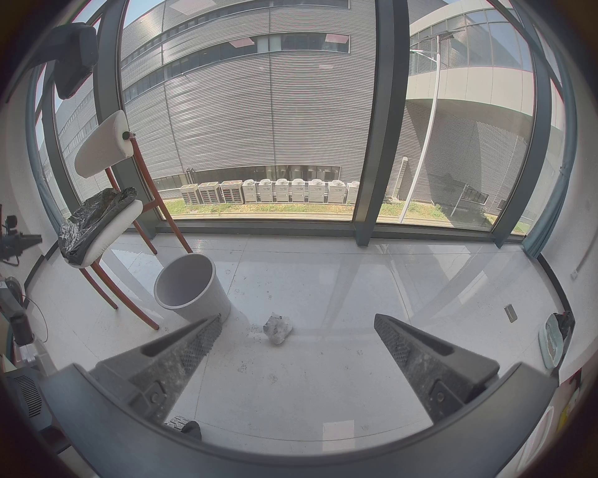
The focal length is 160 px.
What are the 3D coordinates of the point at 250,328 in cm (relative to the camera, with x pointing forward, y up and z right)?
(56.0, -34.0, -18.3)

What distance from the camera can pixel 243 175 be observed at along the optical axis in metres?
0.857

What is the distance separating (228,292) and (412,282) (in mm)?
891

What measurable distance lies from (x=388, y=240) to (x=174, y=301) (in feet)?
3.743

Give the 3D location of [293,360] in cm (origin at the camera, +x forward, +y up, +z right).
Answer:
(47.5, -41.3, -1.6)

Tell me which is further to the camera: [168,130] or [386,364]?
[168,130]

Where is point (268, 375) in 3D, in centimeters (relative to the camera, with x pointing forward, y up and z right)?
(43.5, -44.9, -10.0)

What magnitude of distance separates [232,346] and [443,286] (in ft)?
3.413

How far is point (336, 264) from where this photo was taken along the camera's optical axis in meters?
0.802

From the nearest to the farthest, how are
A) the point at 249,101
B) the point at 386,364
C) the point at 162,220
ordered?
the point at 386,364, the point at 249,101, the point at 162,220

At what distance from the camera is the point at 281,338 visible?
531mm

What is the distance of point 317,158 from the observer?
2.542 feet

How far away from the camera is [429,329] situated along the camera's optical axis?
0.510 metres

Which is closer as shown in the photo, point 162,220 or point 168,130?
point 168,130

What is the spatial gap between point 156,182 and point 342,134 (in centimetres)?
122.4

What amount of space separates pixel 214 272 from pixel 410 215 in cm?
114.3

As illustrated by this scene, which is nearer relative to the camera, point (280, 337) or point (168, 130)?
point (280, 337)

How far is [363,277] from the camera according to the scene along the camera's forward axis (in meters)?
0.738

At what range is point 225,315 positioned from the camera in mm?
570

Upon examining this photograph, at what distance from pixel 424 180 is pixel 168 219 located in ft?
4.551

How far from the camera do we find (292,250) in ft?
2.886

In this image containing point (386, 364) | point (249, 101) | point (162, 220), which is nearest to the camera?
point (386, 364)

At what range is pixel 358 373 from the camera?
430mm
